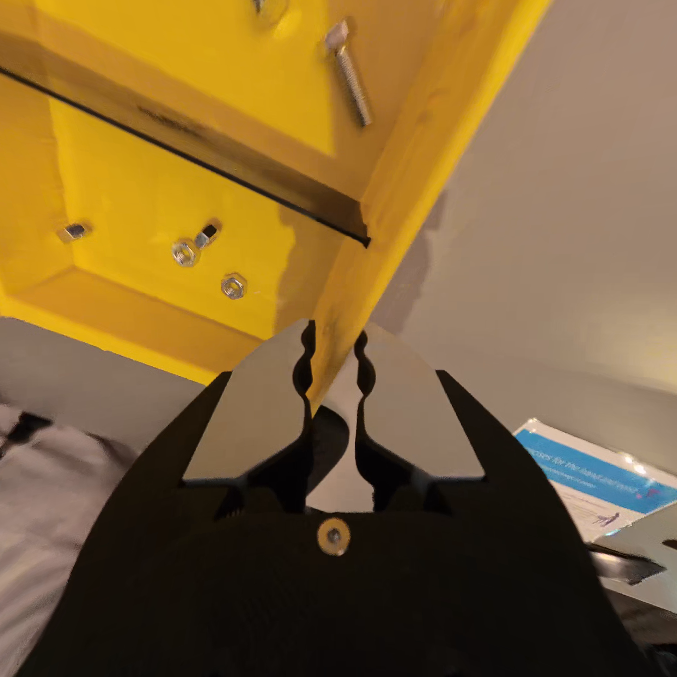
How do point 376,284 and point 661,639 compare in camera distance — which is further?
point 661,639

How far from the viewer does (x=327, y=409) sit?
11.04 inches

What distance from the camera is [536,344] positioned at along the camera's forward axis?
217 millimetres

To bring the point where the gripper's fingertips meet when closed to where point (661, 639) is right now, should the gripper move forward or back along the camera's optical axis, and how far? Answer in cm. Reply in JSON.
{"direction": "forward", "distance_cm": 221.2}

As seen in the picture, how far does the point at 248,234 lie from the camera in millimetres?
190

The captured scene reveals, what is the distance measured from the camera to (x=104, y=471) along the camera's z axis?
13.12 inches

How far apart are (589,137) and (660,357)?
0.18 metres

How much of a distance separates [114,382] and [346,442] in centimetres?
24.7

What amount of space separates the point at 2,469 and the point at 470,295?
500mm

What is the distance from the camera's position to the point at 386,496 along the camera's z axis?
7.5 centimetres

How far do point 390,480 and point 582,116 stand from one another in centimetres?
19.4

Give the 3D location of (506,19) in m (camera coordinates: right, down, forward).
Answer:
(0.040, -0.077, 0.068)

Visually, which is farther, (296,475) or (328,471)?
(328,471)

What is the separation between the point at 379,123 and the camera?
0.15 m

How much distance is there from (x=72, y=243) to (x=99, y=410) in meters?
0.20

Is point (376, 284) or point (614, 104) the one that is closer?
point (376, 284)

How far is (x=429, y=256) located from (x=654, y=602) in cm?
81.4

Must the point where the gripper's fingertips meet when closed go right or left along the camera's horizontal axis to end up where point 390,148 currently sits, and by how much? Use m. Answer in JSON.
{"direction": "right", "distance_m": 0.028}

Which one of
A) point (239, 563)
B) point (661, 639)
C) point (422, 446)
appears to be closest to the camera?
point (239, 563)

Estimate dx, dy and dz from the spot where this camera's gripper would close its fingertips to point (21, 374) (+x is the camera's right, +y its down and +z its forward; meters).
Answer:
(-0.333, 0.044, 0.154)

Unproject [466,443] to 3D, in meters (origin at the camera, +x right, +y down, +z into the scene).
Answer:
(0.032, 0.026, 0.072)

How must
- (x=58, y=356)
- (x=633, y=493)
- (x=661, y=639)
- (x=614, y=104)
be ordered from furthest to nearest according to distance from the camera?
(x=661, y=639) > (x=633, y=493) > (x=58, y=356) > (x=614, y=104)

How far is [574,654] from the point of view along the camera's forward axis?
0.04m

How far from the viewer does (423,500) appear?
0.215ft

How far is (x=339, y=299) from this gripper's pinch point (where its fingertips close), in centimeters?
1.6

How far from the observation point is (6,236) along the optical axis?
16.8cm

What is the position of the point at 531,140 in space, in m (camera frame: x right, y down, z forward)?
(0.100, -0.103, 0.147)
